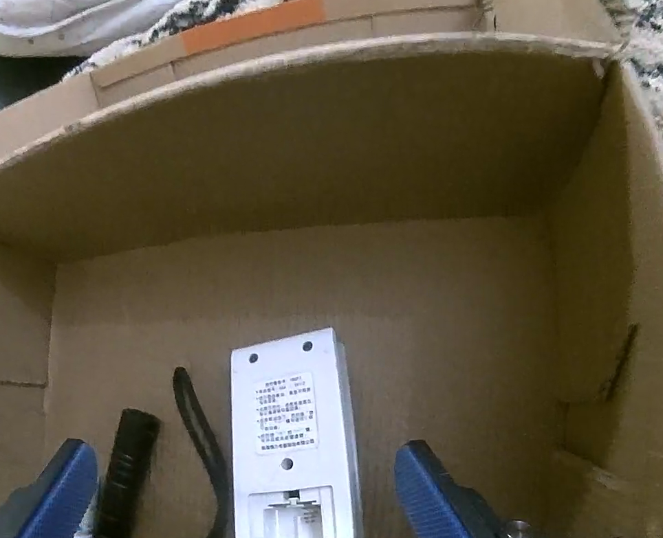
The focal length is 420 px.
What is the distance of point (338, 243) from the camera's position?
0.189 meters

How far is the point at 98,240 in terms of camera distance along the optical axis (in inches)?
7.70

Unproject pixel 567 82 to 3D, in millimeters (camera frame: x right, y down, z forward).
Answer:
(62, -49, 89)

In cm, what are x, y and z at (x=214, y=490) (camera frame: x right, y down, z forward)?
(-5.0, 9.9, 16.5)

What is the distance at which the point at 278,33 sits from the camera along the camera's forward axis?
244 millimetres

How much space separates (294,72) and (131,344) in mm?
164

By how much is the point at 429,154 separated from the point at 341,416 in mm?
93

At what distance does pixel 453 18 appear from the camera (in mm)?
222

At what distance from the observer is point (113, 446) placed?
16.7cm

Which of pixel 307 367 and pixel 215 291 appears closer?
pixel 307 367

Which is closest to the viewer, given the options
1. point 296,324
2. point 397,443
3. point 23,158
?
point 23,158

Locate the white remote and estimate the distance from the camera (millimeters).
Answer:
(298, 495), 133 millimeters

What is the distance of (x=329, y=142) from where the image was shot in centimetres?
12.8

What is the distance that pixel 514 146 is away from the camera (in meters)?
0.123

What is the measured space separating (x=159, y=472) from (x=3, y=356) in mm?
110

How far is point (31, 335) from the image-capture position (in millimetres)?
199

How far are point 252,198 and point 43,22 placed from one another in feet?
1.315

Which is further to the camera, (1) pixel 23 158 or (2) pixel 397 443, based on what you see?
(2) pixel 397 443
